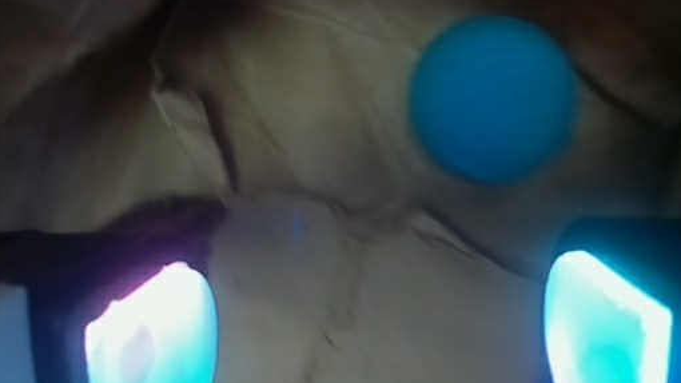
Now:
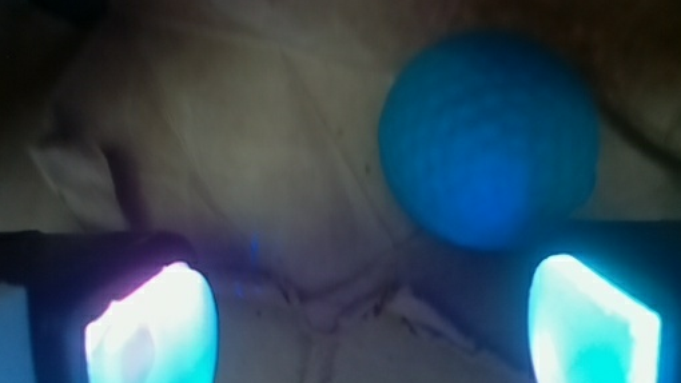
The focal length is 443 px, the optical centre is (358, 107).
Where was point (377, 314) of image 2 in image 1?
[398, 230]
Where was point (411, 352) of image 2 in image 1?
[424, 258]
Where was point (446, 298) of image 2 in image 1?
[452, 218]
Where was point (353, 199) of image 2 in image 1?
[381, 141]
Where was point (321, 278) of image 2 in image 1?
[356, 201]
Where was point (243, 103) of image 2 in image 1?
[294, 64]
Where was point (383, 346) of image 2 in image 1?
[403, 252]
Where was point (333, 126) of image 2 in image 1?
[366, 83]
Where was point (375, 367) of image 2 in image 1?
[397, 268]
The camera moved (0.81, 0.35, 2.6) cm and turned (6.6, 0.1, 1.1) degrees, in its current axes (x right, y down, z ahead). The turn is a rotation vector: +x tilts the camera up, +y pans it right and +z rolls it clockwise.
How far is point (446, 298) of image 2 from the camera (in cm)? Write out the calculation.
In image 1: (452, 218)
Lens distortion: small
With the camera's turn undone = (452, 218) rotated by (-6.6, -0.1, -1.1) degrees = (457, 272)
Shift in y = 272 - 298 = -26 px
Pixels from centre = 272 - 107 = 165 px
Depth = (focal length * move down - pixels from centre * move ahead) / shift = (443 * 0.35 - 165 * 2.6) / (-26) = (155.05 - 429) / (-26) = -273.95 / (-26) = 10.5 cm
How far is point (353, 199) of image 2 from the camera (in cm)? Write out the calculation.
In image 1: (381, 141)
Lens distortion: small
With the camera's turn undone = (381, 141) rotated by (-6.6, -0.1, -1.1) degrees = (382, 193)
Shift in x = 382 - 353 = 29 px
Pixels from centre = 382 - 358 = 24 px
Depth = (focal length * move right - pixels from centre * move ahead) / shift = (443 * 0.81 - 24 * 2.6) / 29 = (358.83 - 62.4) / 29 = 296.43 / 29 = 10.2 cm
